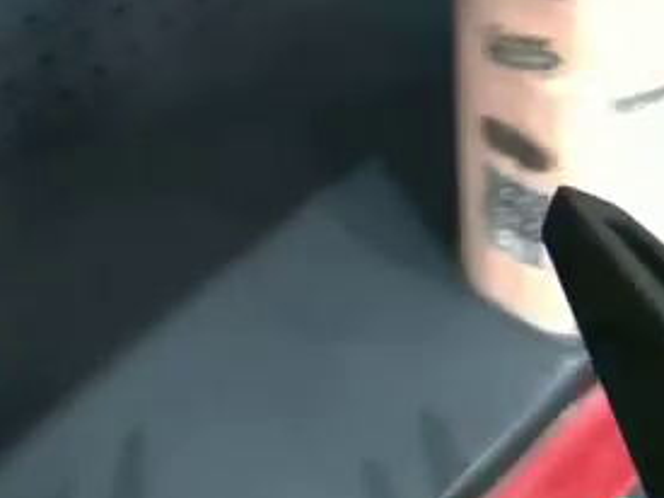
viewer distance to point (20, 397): 12.9 inches.
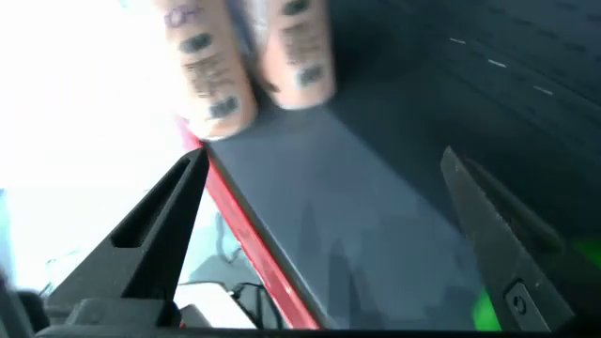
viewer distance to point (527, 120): 12.1 inches.
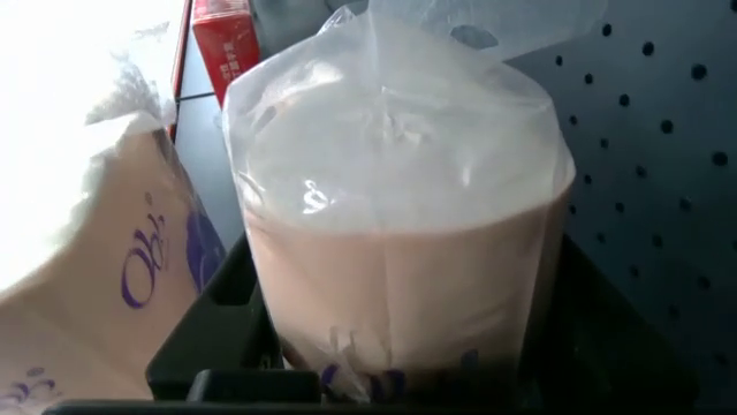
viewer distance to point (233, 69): 16.9 inches.
